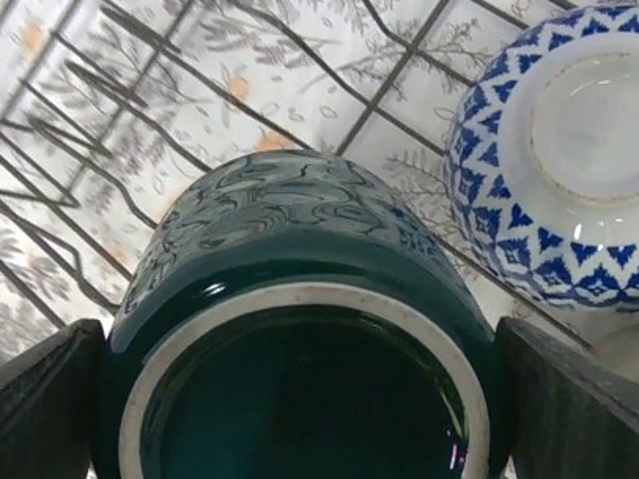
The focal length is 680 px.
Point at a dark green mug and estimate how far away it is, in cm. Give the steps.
Position in the image: (306, 418)
Edge pixels: (115, 322), (505, 456)
Apparent span = √((505 - 115)² + (456 - 322)²) = 412 px
True span ≈ 7.5 cm
Depth = focal length × true span / apparent span = 680 × 7.5 / 412 = 12.4 cm
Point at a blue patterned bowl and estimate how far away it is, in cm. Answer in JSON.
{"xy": [611, 150], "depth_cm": 20.9}
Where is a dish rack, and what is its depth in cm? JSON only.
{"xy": [46, 126], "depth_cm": 38.3}
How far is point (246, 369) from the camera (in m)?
0.120
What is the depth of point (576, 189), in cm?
21.1
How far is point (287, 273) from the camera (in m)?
0.116
